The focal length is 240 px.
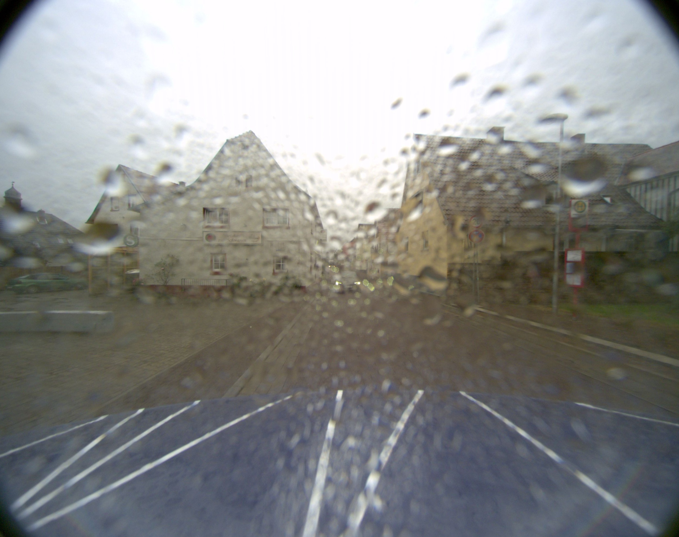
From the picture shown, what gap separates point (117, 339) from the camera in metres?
5.52

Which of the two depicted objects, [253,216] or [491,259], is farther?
[253,216]

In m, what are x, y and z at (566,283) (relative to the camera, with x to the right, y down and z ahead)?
(6.29, 0.34, 6.64)

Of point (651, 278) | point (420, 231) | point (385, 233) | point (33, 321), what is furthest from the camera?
point (385, 233)

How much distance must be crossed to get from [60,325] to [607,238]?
21389 millimetres

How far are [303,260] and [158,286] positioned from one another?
349 inches

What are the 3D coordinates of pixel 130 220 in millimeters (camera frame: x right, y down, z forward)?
(-19066, -4546, 21640)

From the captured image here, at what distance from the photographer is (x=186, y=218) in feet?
47.0

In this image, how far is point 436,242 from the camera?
1325 cm

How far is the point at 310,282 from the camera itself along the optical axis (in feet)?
54.5

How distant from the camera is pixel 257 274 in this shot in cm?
1444

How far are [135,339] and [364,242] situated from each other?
1972 inches

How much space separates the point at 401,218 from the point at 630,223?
12.4 meters

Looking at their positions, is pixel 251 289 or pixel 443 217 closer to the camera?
pixel 443 217

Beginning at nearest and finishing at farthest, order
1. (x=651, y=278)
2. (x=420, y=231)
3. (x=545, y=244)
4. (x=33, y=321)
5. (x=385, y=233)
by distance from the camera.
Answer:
1. (x=33, y=321)
2. (x=651, y=278)
3. (x=545, y=244)
4. (x=420, y=231)
5. (x=385, y=233)

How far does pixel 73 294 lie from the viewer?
17405mm

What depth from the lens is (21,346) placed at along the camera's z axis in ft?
15.9

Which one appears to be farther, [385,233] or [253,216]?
[385,233]

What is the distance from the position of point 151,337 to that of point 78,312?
344 inches

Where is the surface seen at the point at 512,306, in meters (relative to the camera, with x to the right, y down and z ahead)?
(7.06, 1.47, 9.84)

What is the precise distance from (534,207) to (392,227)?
1833 cm

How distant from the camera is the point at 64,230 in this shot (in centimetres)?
3554

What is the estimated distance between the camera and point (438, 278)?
13.0m
